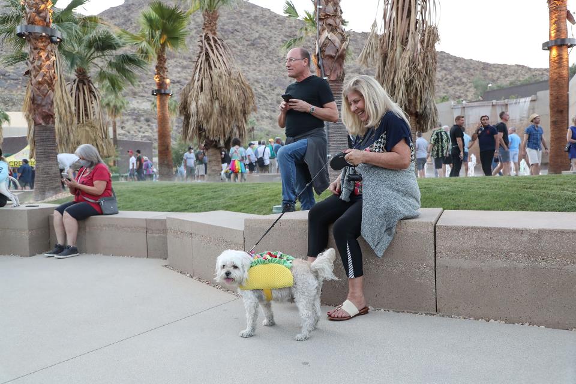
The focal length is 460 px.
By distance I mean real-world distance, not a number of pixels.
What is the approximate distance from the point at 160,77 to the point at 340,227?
1817 cm

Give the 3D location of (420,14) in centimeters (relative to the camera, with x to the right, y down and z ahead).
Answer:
(319, -425, 1110)

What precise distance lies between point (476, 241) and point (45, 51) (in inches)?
501

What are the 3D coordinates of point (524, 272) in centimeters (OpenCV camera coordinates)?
(167, 57, 328)

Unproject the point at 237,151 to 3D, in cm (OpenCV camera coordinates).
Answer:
(-170, -136, 1552)

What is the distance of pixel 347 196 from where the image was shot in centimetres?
382

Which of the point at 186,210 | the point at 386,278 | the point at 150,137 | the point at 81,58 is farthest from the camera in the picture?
the point at 150,137

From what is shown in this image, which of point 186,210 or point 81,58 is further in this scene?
point 81,58

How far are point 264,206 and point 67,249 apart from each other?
304 cm

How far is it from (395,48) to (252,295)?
952cm

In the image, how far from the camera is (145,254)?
6.61m

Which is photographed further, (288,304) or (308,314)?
(288,304)

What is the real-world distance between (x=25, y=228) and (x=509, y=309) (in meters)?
6.78

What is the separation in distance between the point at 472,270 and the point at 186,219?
3322 mm

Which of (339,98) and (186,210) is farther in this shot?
(339,98)

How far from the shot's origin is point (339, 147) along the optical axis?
10180 millimetres

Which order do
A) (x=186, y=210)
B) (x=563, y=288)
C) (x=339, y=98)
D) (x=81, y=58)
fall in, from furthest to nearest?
(x=81, y=58), (x=339, y=98), (x=186, y=210), (x=563, y=288)

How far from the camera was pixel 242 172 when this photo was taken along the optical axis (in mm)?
16156

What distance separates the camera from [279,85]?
76.2 metres

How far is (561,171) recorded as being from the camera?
12.2 meters

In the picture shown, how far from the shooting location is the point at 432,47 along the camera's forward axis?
11.4 metres

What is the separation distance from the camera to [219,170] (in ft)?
59.3

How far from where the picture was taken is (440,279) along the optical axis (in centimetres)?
357
